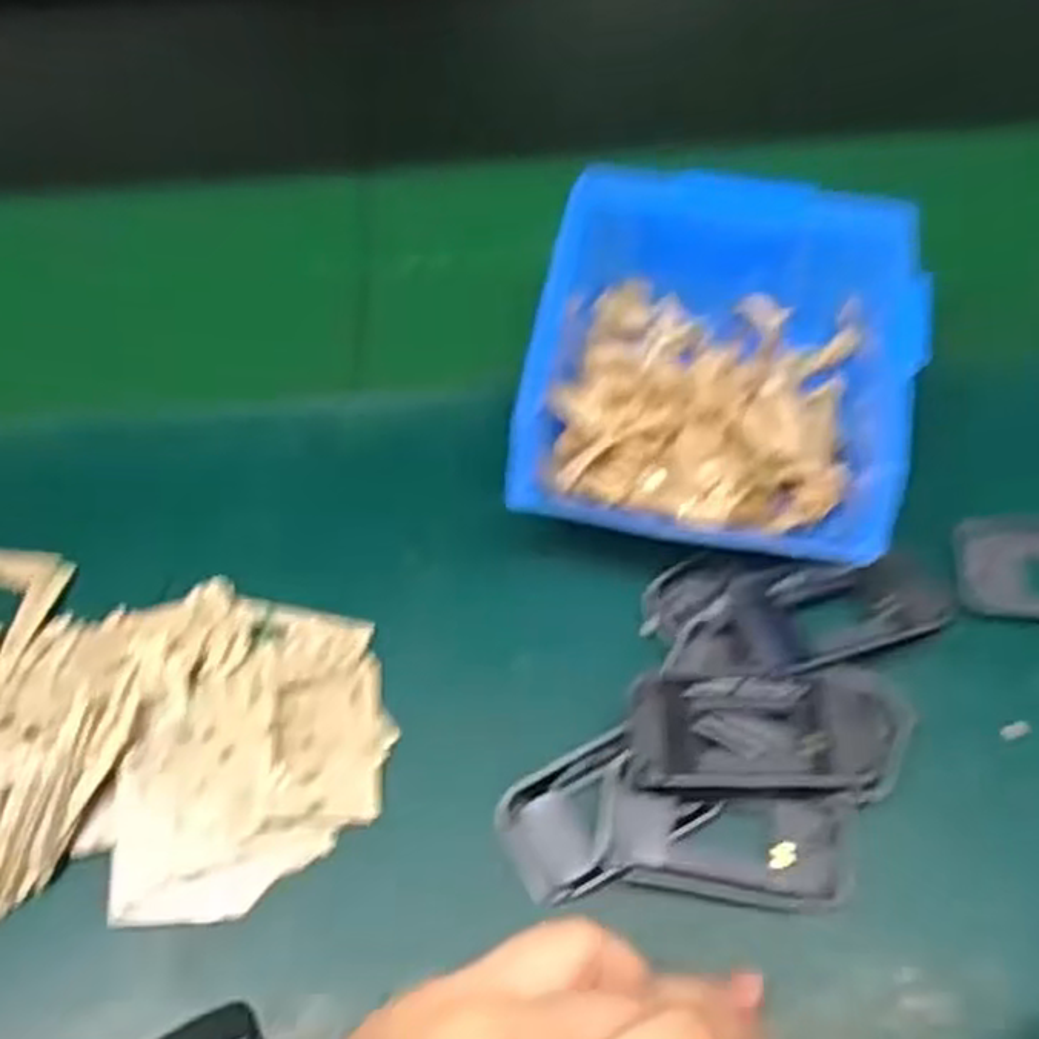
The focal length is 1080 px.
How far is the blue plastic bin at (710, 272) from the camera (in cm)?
38.4
